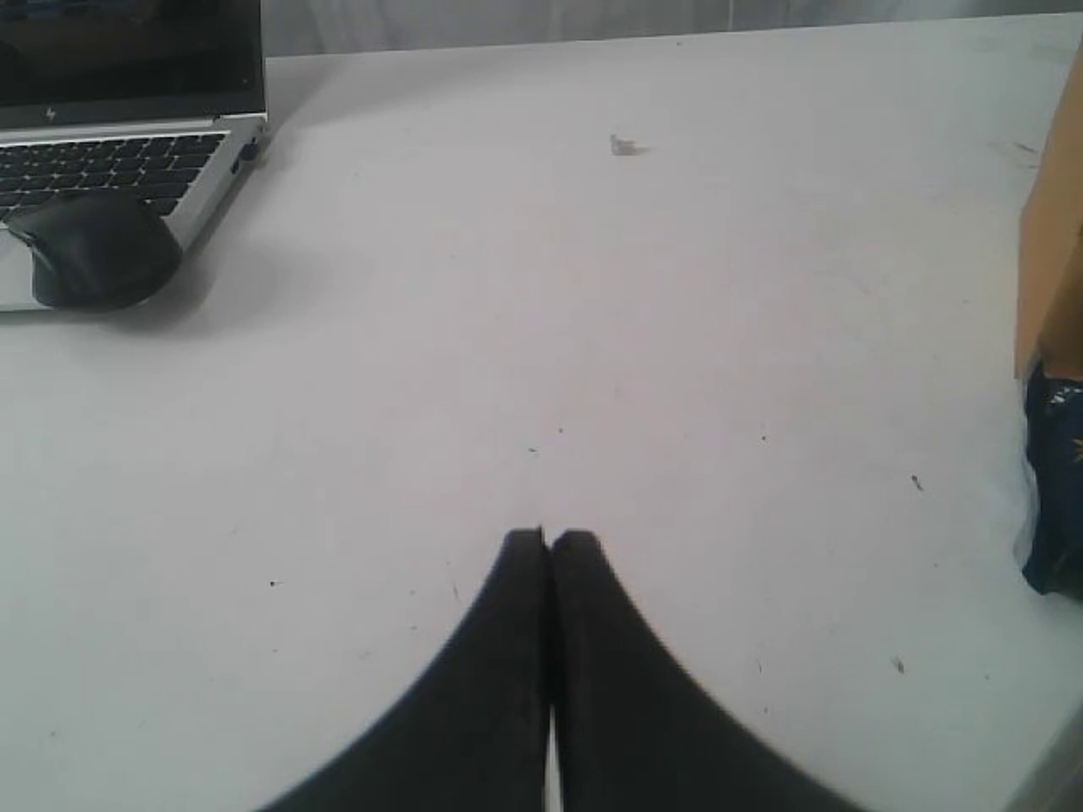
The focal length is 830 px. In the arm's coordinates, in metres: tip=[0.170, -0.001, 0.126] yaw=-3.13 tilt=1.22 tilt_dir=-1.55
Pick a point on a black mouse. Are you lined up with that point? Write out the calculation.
Black mouse: at (93, 252)
Spot straight below the gripper: below the picture
Offset right in the picture ≈ -0.202 m
Offset up in the picture ≈ 0.245 m
Picture right, in the arm's axes = (cos(yaw), sin(yaw)) = (cos(-3.13), sin(-3.13)) = (-1.000, -0.012)
Picture up, in the arm's axes = (-sin(yaw), cos(yaw)) = (0.012, -1.000)
Move = offset right × picture right + offset up × picture up = -0.202 × (-1.000, -0.012) + 0.245 × (0.012, -1.000) = (0.205, -0.243) m
New position = tip + move = (0.170, -0.001) + (0.205, -0.243) = (0.375, -0.244) m
Distance to move = √(0.205² + (-0.243)²) = 0.318 m
Lined up (within 0.02 m)? 0.318 ≥ 0.02, so no
